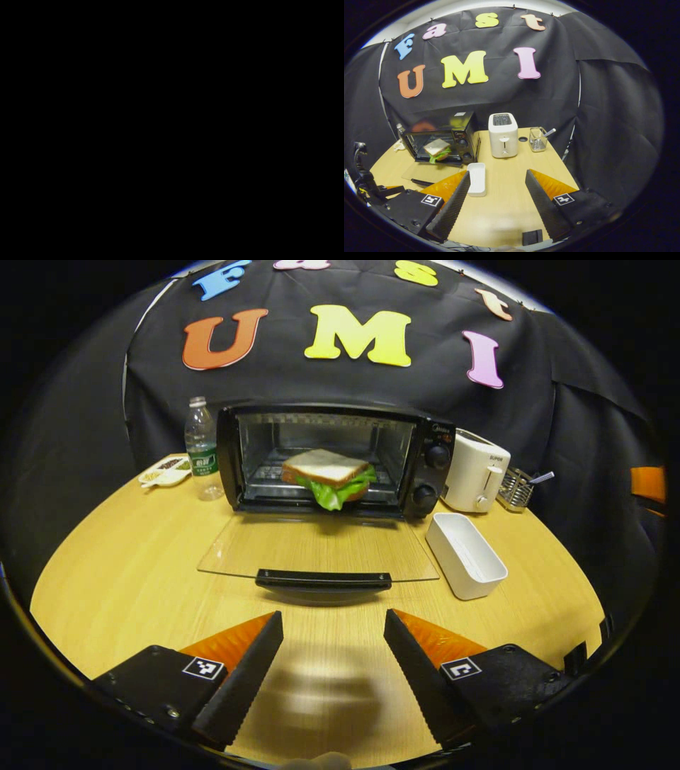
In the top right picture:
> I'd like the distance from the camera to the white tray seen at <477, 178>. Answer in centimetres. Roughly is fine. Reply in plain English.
In camera coordinates, the white tray seen at <477, 178> has a depth of 37 centimetres.
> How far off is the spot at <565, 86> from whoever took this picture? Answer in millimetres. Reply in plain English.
Relative to the camera, the spot at <565, 86> sits at a depth of 765 millimetres.
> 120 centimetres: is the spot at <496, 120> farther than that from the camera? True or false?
false
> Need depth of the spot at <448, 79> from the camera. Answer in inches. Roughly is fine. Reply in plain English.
The camera sees the spot at <448, 79> at a depth of 26 inches.
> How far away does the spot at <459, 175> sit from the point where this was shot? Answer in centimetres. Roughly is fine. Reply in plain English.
The camera is separated from the spot at <459, 175> by 12 centimetres.
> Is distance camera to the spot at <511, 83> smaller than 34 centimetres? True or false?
false
